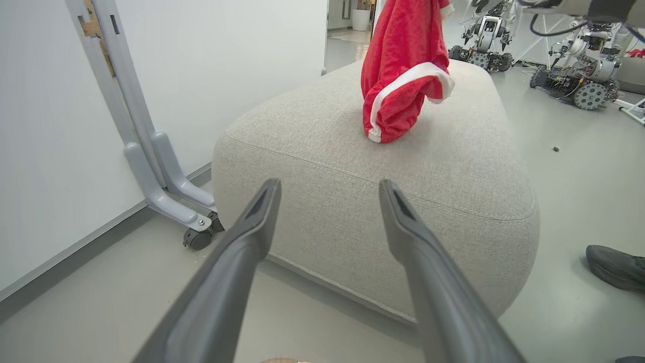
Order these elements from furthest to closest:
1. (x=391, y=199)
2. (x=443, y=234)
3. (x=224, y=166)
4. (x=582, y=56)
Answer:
(x=582, y=56) → (x=224, y=166) → (x=443, y=234) → (x=391, y=199)

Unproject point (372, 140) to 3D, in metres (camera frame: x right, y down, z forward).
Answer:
(0.078, -0.050, 0.385)

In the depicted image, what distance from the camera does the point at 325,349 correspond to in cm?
45.4

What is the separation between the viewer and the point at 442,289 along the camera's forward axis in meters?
0.07

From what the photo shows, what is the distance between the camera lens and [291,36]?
1.01 metres

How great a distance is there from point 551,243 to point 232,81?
1.10 m

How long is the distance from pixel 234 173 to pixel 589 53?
3.25 meters

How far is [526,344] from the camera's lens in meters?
0.48

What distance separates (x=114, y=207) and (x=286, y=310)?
0.47 m

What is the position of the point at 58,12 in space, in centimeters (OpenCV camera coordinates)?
(-45.4, -27.6, 39.0)

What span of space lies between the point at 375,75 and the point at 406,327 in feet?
1.59

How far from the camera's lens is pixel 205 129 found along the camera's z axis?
0.75 m

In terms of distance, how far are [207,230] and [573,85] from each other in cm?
318.9

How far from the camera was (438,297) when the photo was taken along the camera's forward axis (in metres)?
0.06

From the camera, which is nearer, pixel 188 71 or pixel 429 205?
pixel 429 205

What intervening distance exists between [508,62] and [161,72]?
3.87 metres

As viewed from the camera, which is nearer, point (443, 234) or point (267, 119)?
point (443, 234)

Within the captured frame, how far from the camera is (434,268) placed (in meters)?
0.07

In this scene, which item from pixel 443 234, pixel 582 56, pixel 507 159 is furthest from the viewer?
pixel 582 56

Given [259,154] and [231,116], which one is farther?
[231,116]

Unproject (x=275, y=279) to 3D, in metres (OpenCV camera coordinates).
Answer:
(-0.107, 0.244, 0.562)

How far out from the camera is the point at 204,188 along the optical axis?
0.77 m

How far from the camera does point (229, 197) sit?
1.494 ft
